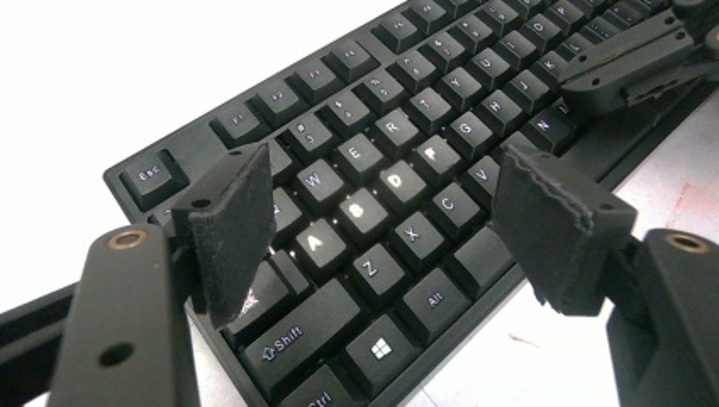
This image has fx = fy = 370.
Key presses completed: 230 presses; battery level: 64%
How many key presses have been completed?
230 presses
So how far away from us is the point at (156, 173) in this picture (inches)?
5.2
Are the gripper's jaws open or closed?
Open
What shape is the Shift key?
The Shift key is a wide rectangle with slightly sloped sides.
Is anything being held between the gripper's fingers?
No, nothing is held
